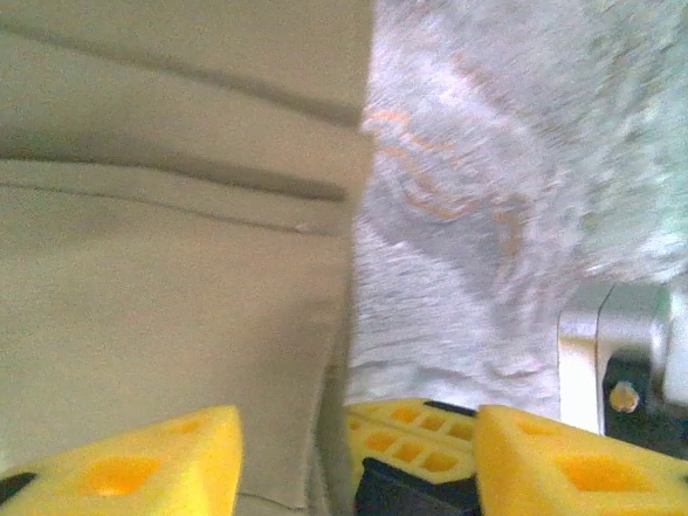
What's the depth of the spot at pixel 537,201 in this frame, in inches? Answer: 8.1 inches.
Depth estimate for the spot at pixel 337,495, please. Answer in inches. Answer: 6.0 inches.
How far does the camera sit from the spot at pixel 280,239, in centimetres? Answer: 15.1 centimetres.
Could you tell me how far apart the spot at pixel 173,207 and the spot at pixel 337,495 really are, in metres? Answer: 0.108 metres.
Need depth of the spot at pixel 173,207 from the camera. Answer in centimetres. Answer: 13.6 centimetres.
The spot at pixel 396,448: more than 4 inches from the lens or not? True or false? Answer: True.
